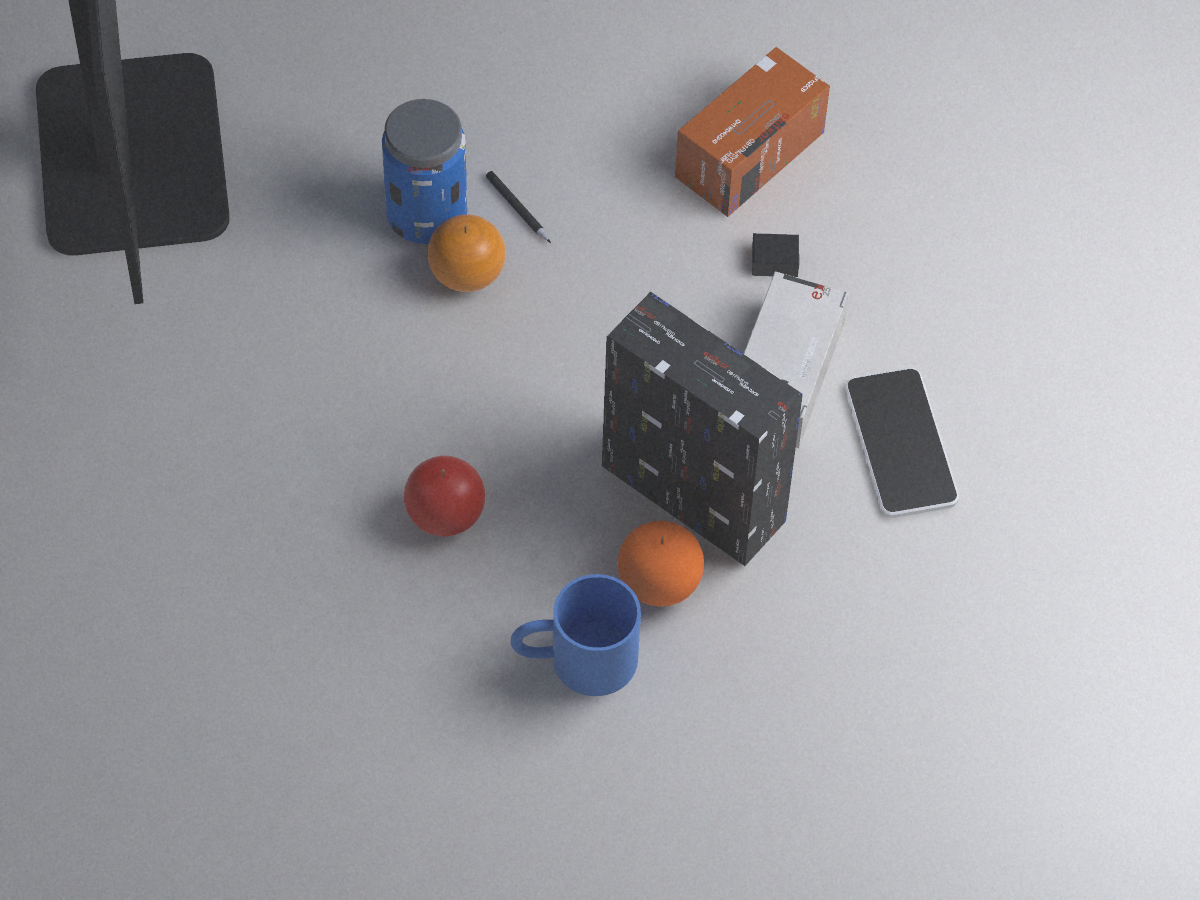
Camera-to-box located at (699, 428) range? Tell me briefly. 2.77 metres, roughly.
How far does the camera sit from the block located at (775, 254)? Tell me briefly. It's about 3.04 metres away.
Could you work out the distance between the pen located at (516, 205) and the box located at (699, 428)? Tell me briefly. That's roughly 0.41 metres.
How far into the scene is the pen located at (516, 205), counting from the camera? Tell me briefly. The camera is 3.08 metres from the pen located at (516, 205).
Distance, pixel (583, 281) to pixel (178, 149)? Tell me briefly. About 0.41 metres apart.
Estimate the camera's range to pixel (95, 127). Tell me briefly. Somewhere near 3.02 metres.
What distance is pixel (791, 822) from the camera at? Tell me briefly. Close to 2.76 metres.
